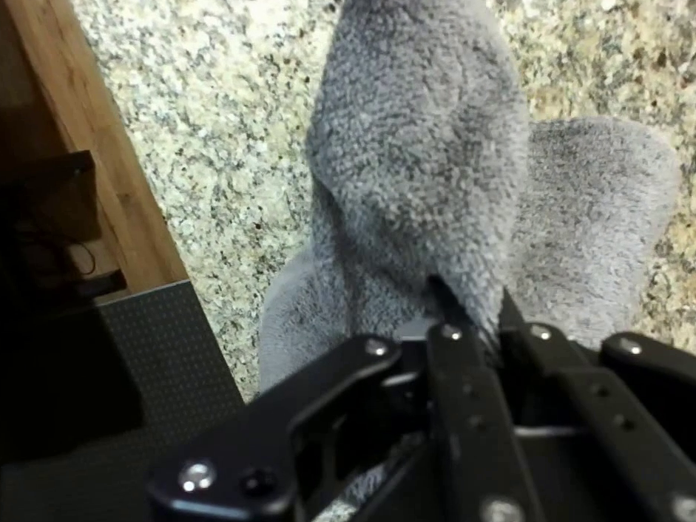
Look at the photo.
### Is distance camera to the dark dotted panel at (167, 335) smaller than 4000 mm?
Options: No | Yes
Yes

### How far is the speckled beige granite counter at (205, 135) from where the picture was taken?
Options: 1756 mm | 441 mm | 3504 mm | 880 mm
441 mm

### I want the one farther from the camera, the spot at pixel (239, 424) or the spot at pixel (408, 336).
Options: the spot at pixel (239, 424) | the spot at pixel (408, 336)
the spot at pixel (408, 336)

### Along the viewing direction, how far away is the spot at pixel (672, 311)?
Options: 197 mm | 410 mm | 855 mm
410 mm

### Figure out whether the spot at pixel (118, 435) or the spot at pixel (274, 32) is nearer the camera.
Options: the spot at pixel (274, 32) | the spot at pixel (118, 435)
the spot at pixel (274, 32)

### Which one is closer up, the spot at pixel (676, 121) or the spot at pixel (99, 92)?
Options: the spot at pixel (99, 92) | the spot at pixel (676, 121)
the spot at pixel (676, 121)

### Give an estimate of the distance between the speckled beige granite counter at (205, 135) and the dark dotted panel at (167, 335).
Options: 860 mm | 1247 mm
1247 mm

